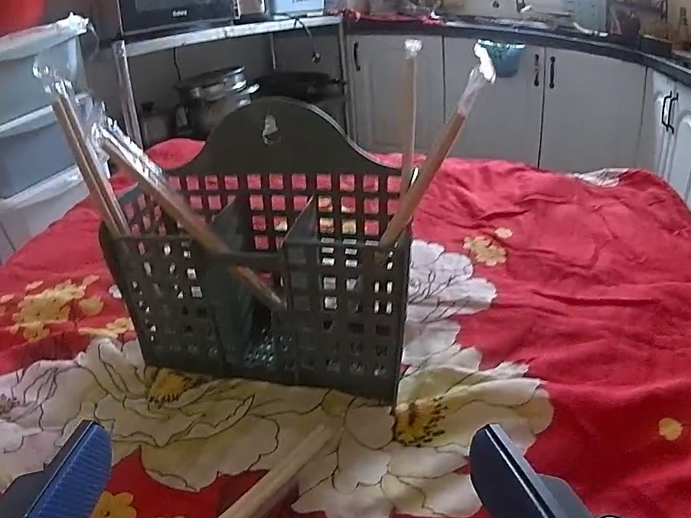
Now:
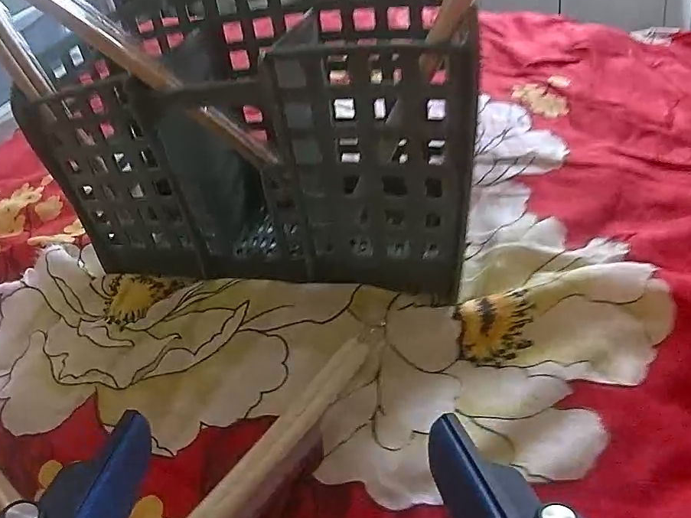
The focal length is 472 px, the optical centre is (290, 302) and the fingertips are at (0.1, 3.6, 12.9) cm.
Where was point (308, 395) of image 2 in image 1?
[290, 457]
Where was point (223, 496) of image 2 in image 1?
[230, 517]
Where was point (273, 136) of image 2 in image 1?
[281, 290]
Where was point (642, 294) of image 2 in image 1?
[528, 400]
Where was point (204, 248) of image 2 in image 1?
[224, 357]
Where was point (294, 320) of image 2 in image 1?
[284, 410]
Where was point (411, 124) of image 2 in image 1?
[368, 293]
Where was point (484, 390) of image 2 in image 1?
[407, 460]
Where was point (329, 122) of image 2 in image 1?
[318, 285]
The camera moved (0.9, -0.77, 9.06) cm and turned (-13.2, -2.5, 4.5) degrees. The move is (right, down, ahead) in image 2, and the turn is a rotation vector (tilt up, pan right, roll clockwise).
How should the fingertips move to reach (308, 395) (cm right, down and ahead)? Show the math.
Match in image 1: (290, 457)
Lens distortion: too large to triangulate
Estimated depth ≈ 15.9 cm
Right of the camera = (x − centre x) × depth / focal length = (308 − 290) × 15.9 / 472 = 0.6 cm
Down from the camera = (y − centre y) × depth / focal length = (395 − 302) × 15.9 / 472 = 3.1 cm
Offset = (right, down, depth) − fingertips = (0.6, 3.1, 15.9) − (0.1, 3.6, 12.9) = (0.5, -0.5, 3.0) cm
Between the fingers? no
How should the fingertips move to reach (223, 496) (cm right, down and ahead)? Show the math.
Match in image 1: (230, 517)
Lens distortion: too large to triangulate
Estimated depth ≈ 13.4 cm
Right of the camera ≈ -2.0 cm
Down from the camera ≈ 5.9 cm
Offset = (right, down, depth) − fingertips = (-2.0, 5.9, 13.4) − (0.1, 3.6, 12.9) = (-2.1, 2.3, 0.5) cm
Between the fingers? no
